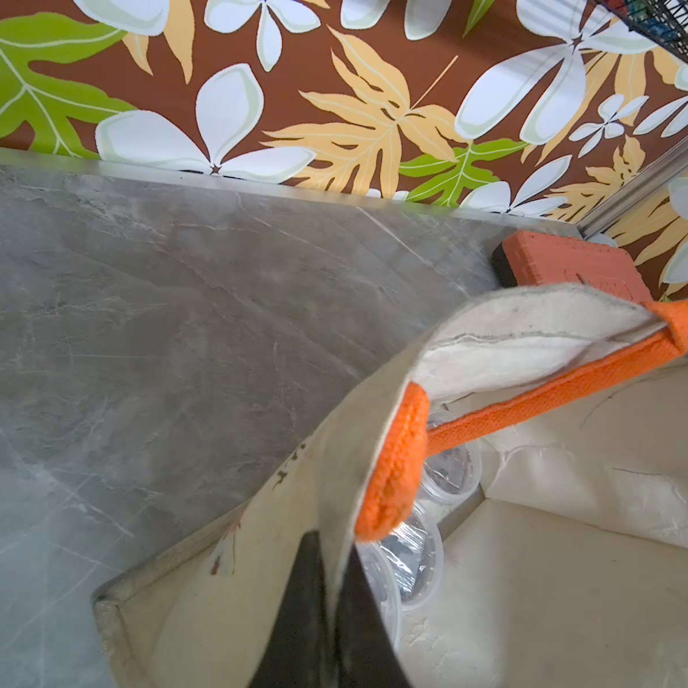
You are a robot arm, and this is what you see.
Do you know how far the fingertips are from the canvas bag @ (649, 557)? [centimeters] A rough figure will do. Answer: 28cm
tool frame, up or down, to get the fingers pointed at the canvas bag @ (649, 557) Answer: down
